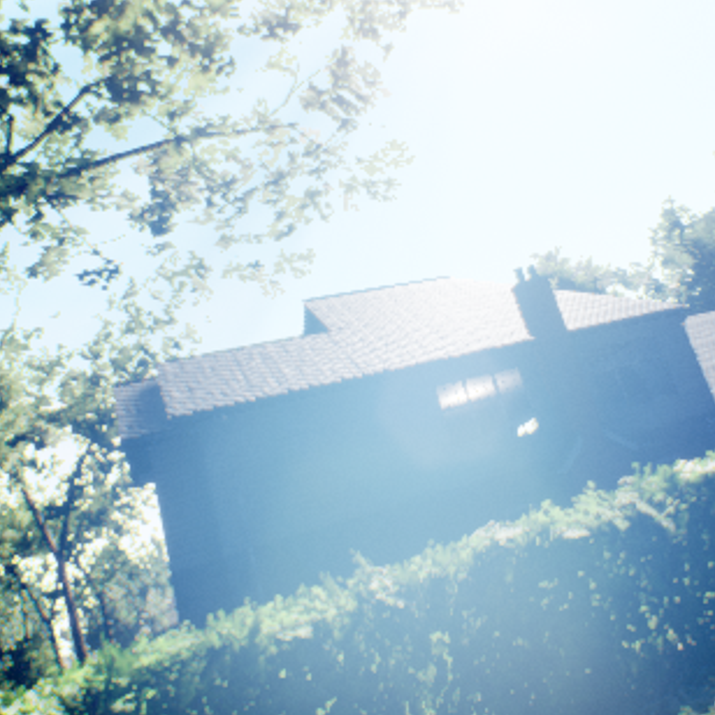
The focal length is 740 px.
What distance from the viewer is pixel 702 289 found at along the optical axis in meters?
69.4

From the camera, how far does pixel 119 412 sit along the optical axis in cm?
2013

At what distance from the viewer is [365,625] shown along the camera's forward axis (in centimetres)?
936

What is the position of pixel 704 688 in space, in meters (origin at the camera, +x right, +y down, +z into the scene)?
(4.00, 3.76, 8.44)

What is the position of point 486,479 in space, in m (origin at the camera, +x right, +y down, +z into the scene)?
(3.59, 3.24, 20.21)

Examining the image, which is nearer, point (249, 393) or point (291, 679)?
point (291, 679)

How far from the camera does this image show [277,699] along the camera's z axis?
8514 millimetres

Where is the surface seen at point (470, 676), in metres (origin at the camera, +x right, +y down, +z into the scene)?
(1.39, 3.72, 9.06)

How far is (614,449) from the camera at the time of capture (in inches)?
811

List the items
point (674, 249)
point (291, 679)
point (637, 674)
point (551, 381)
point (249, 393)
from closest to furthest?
1. point (291, 679)
2. point (637, 674)
3. point (249, 393)
4. point (551, 381)
5. point (674, 249)

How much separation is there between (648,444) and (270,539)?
34.7ft

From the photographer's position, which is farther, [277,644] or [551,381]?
[551,381]

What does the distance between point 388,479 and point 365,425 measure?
4.95ft

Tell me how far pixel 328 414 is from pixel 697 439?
1135cm

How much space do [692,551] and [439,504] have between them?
392 inches

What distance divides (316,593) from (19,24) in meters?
7.46

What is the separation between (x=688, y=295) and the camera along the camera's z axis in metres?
72.7

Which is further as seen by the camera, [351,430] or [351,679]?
[351,430]

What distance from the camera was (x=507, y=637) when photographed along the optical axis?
899 centimetres

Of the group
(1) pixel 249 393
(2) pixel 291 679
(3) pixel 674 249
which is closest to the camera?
(2) pixel 291 679

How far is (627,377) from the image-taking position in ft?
101

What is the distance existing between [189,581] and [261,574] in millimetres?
1668

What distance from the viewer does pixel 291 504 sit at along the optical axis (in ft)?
62.4
